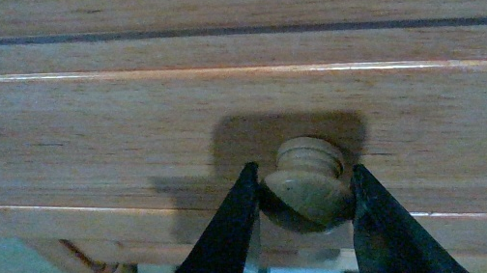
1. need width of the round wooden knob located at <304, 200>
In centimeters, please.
2.0 centimeters
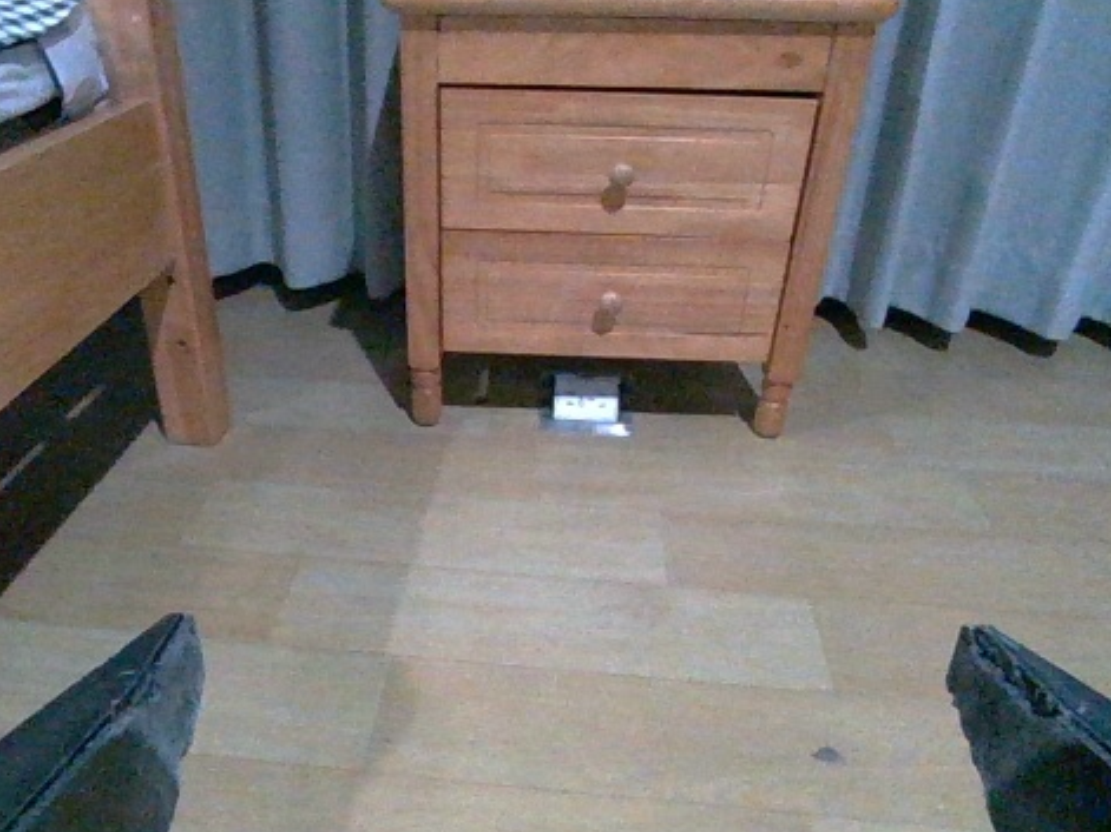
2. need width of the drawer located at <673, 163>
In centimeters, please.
14.0 centimeters
